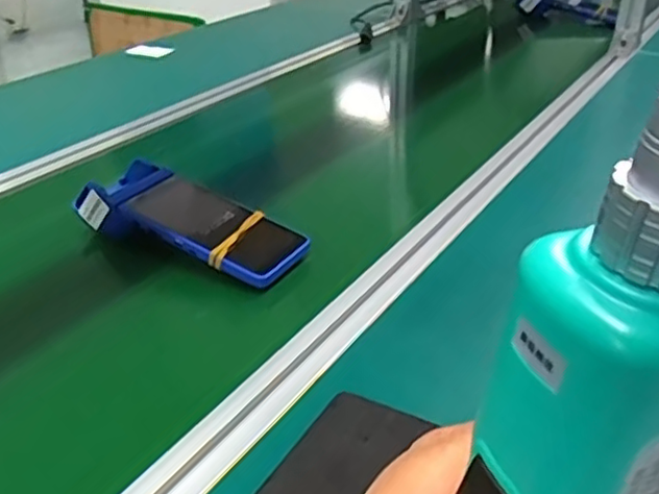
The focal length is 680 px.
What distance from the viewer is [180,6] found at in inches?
100.49

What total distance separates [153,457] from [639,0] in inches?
42.43

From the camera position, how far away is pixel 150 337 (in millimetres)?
944

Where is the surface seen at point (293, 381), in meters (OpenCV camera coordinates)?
(-0.022, 0.083, 0.421)

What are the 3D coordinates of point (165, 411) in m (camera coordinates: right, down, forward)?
(-0.228, 0.228, 0.949)

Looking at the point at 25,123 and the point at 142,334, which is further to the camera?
the point at 25,123

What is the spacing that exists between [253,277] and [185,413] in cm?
46.3

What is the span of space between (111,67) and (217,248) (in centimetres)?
77.5

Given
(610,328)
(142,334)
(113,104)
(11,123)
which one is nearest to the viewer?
(610,328)

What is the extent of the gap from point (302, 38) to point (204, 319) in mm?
754

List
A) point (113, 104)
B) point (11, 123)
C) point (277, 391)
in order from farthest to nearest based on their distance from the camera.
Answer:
point (113, 104) → point (11, 123) → point (277, 391)

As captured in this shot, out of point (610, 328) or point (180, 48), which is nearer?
point (610, 328)

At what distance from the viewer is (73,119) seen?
119.0 cm

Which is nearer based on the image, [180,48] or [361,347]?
[361,347]

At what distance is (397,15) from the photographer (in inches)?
54.93

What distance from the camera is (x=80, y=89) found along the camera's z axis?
1.19 meters

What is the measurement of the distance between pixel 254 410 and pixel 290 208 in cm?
223.3

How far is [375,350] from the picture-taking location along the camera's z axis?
46.2 cm

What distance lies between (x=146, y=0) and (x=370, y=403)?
8.136 feet

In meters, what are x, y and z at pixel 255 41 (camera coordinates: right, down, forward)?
(-0.157, -0.440, 1.462)

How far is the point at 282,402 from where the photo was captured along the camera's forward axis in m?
0.42

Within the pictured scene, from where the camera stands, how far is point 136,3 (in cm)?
261.4

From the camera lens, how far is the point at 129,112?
1.26 metres
